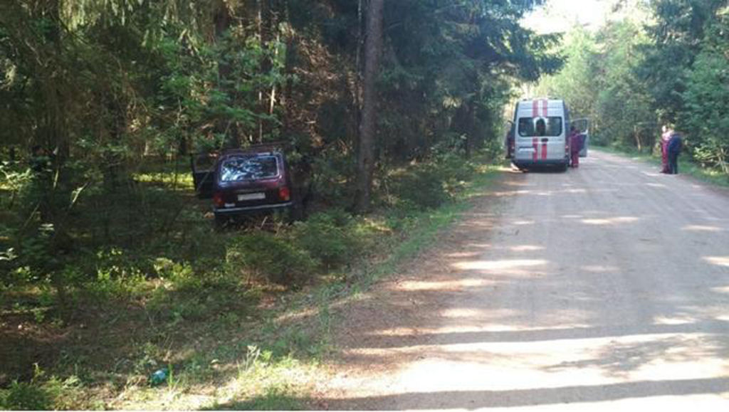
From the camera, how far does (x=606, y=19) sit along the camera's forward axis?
67125 mm

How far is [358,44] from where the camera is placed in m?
16.9

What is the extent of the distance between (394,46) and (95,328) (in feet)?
41.1

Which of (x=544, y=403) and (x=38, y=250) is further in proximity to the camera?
(x=38, y=250)

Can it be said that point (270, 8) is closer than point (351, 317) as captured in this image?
No

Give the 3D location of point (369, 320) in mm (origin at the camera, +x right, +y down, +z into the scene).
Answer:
(61, 1312, 6887)

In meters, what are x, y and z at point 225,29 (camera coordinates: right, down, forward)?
(-3.56, -4.51, 15.38)

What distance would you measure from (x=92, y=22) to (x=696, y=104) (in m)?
23.8

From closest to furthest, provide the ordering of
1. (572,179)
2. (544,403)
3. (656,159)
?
(544,403) < (572,179) < (656,159)

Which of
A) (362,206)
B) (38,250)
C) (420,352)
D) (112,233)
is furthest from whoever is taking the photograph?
(362,206)

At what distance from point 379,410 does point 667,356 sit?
284 cm

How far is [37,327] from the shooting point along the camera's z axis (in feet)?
26.7

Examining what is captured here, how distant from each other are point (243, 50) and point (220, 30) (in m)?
2.90

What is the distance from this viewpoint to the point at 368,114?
1427 cm

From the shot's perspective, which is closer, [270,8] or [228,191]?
[228,191]

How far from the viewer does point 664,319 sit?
6.54 metres

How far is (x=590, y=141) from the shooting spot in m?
68.7

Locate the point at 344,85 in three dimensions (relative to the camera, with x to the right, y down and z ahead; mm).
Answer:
(-592, -3509, 17547)

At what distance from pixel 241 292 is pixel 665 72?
3073 cm

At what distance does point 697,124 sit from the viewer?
81.5 feet

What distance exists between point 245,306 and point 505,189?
38.4 ft

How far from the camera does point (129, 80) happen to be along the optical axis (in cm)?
656

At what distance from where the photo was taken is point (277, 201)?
12.9 m
